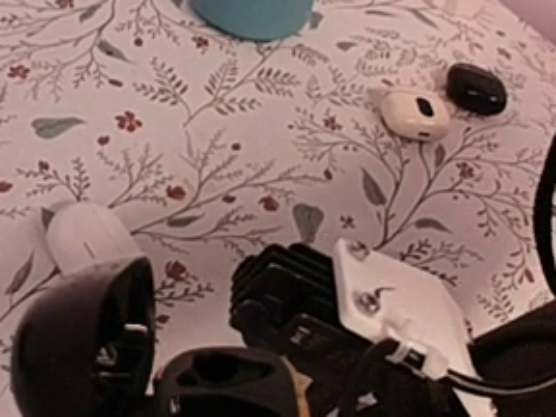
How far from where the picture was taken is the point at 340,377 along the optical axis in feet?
0.643

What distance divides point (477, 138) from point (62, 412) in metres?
0.476

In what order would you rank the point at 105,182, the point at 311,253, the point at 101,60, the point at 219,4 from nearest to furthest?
the point at 311,253, the point at 105,182, the point at 101,60, the point at 219,4

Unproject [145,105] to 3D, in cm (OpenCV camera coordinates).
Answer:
(-8.4, -6.6, 41.0)

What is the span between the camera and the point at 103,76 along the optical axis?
41.3 cm

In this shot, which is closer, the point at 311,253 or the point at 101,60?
the point at 311,253

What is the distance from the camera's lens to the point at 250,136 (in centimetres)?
42.0

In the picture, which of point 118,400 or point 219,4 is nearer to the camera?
point 118,400

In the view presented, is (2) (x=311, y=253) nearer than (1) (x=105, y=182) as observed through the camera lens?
Yes

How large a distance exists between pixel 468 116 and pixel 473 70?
1.61 inches

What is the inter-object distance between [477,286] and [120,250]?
221 millimetres

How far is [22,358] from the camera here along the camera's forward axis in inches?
2.85

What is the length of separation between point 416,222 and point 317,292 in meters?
0.243

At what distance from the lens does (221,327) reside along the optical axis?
0.324m

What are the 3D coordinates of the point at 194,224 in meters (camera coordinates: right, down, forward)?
(-0.046, 0.009, 0.361)

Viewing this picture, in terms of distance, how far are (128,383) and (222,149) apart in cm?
33.2

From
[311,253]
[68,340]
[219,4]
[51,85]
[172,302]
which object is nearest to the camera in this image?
[68,340]

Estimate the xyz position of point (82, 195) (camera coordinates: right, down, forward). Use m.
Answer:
(-0.107, -0.007, 0.348)

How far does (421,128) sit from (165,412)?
1.333ft

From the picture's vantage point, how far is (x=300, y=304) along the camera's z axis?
18.6 cm

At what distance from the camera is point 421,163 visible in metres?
0.459

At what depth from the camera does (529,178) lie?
0.491 metres

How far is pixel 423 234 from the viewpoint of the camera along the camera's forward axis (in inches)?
16.30
